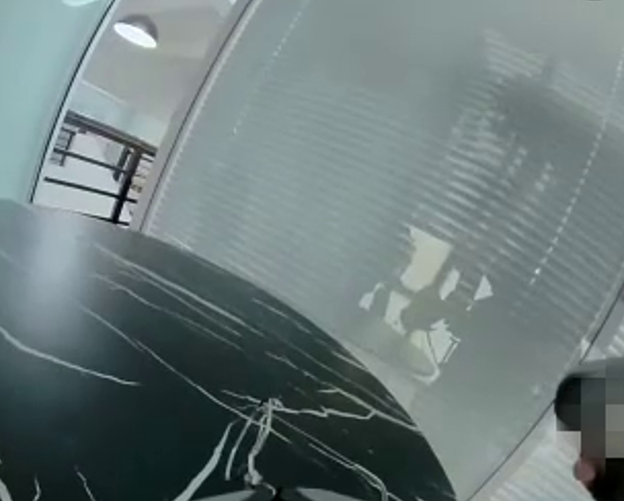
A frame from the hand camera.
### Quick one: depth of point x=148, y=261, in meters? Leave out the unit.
0.464

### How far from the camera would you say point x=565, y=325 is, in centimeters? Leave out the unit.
51.8

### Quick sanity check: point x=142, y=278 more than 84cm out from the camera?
no

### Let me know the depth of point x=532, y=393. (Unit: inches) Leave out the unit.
20.1

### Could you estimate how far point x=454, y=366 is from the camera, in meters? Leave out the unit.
0.570

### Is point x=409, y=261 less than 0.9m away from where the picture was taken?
yes

